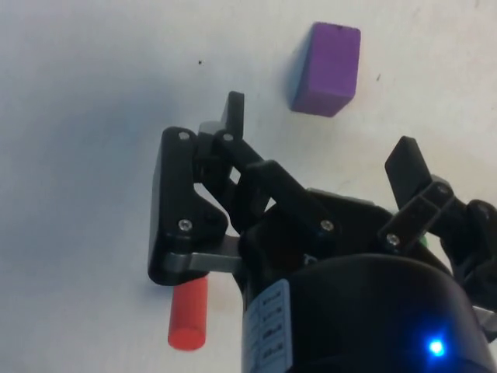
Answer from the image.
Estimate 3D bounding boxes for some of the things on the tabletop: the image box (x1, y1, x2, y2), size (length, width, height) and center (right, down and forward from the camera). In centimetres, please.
1. purple block: [292, 23, 361, 117]; [5.5, 3.0, 3.3]; [4.7, -6.6, 28.9] cm

